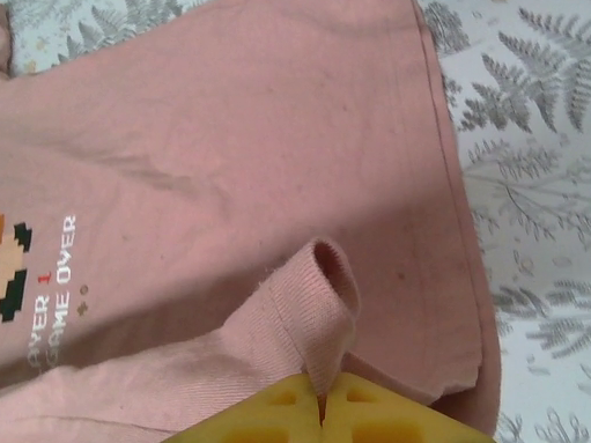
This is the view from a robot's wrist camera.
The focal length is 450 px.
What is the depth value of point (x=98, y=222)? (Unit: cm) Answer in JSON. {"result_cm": 35.6}
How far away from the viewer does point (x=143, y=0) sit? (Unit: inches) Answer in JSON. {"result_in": 16.7}
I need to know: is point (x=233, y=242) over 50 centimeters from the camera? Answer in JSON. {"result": false}
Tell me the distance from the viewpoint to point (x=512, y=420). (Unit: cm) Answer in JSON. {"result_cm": 21.3}
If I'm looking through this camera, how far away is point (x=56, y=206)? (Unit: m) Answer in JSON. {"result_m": 0.380}
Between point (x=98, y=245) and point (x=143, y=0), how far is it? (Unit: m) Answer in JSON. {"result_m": 0.236}
